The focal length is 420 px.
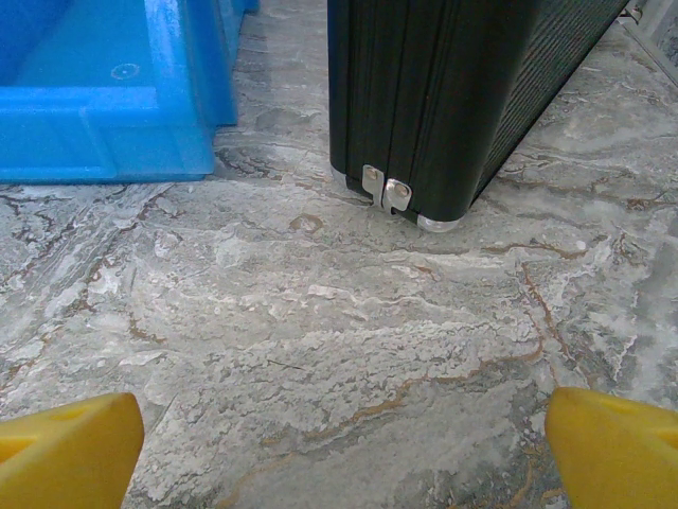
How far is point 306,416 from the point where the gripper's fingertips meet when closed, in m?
0.052

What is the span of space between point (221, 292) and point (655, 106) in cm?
27.2

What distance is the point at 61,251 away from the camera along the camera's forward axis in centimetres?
17.8

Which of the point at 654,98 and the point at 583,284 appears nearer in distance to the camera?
the point at 583,284

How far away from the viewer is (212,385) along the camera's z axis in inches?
5.72

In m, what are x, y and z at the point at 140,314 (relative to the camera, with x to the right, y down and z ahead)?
(-0.078, 0.023, 0.161)

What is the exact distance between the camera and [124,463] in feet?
0.288

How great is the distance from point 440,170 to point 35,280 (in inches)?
6.62

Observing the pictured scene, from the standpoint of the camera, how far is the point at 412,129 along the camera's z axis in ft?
0.459

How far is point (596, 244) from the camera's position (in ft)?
0.605

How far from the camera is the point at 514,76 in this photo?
11.9cm

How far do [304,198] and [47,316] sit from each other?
116 mm

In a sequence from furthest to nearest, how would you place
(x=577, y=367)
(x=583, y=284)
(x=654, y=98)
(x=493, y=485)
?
(x=654, y=98), (x=583, y=284), (x=577, y=367), (x=493, y=485)

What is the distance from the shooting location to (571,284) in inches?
6.76

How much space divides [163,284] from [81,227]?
0.178 ft

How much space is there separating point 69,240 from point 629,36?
0.380 meters

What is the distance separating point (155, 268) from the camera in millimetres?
174

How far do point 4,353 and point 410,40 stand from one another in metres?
0.177

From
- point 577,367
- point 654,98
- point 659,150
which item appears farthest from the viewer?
point 654,98

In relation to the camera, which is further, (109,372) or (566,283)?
(566,283)

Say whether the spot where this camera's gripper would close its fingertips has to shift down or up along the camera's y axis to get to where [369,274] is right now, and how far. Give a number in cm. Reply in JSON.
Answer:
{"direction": "up", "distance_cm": 2.7}

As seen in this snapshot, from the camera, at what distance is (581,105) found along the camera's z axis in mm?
246

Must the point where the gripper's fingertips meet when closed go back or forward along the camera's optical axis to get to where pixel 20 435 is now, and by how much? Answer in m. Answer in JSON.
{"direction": "back", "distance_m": 0.022}

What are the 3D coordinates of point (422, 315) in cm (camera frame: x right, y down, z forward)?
(3.2, 2.4, 16.2)

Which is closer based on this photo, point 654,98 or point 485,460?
point 485,460

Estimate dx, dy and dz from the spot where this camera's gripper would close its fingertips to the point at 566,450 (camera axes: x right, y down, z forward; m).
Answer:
(0.047, 0.006, -0.006)

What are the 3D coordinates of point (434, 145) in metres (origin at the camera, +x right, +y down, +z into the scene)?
(0.032, -0.037, 0.139)
